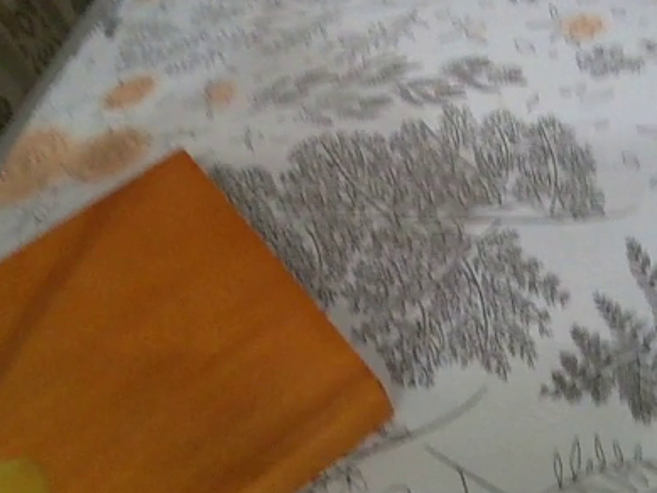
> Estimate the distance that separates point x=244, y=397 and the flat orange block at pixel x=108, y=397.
approximately 3.8 cm
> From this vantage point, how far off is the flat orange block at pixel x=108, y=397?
approximately 17.5 cm
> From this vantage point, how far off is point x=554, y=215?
approximately 19.5 cm
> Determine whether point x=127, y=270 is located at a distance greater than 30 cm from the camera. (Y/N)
N
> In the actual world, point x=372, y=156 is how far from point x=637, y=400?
approximately 11.8 cm
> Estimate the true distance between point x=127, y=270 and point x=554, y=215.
approximately 13.0 cm
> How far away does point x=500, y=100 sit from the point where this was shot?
approximately 23.1 cm
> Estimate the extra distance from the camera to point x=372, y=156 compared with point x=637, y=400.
approximately 7.5 cm
